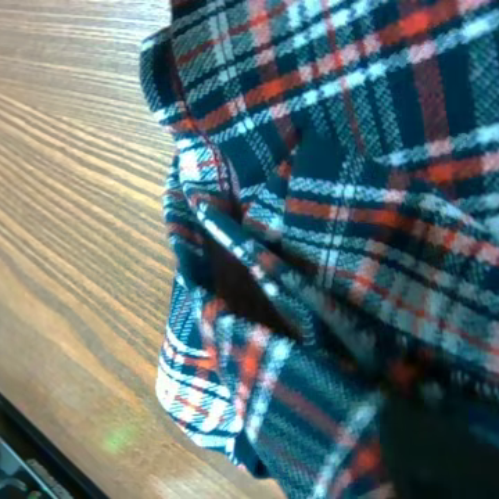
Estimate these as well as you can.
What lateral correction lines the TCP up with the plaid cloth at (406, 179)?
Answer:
right: 5.2 centimeters
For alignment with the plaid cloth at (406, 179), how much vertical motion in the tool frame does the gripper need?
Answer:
up: 4.0 centimeters
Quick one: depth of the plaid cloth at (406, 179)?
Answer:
11.2 centimeters
